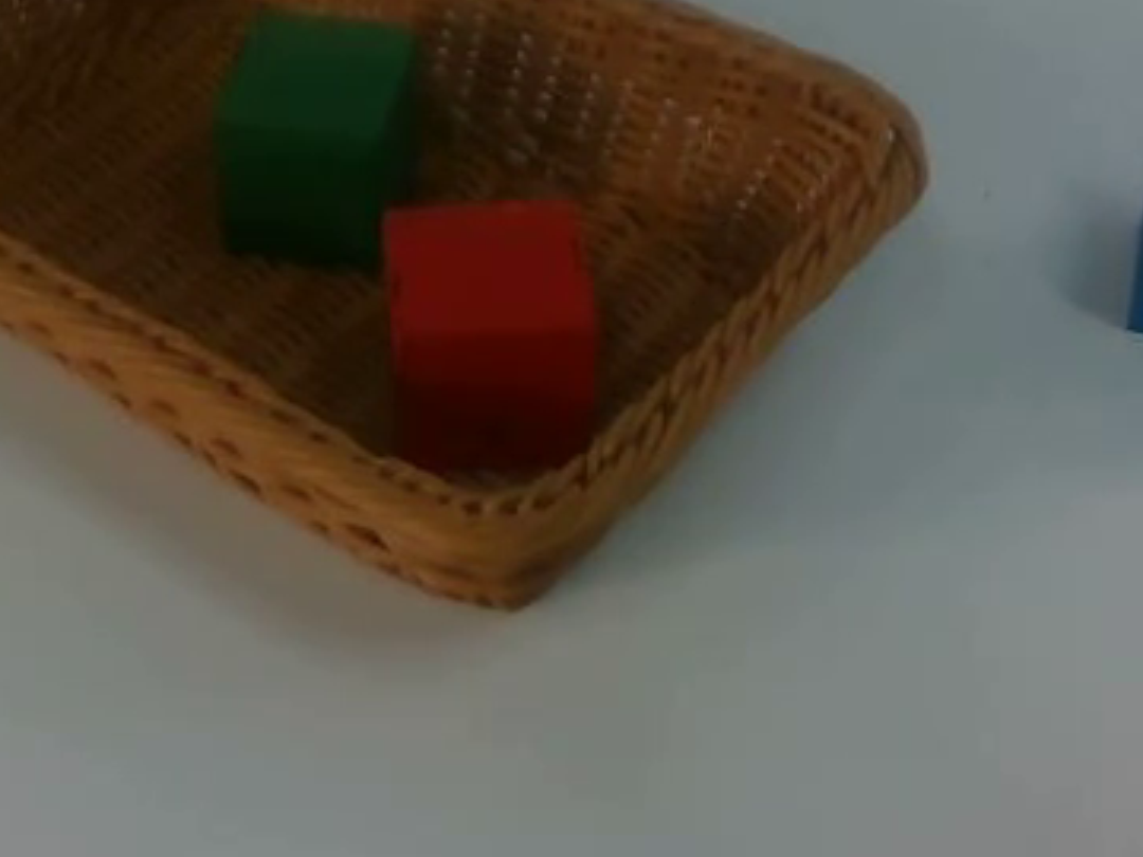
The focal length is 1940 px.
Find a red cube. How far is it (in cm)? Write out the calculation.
Position in the image: (490, 284)
Opposite edges: (486, 203), (502, 469)
Size in pixels = sqrt((502 - 486)^2 + (469 - 203)^2) = 266 px
Actual size ≈ 6.8 cm
Distance from the camera = focal length * actual size / size in pixels = 1940 * 6.8 / 266 = 49.6 cm
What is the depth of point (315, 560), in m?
0.51
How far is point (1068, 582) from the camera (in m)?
0.49
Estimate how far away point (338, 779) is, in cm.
46.3
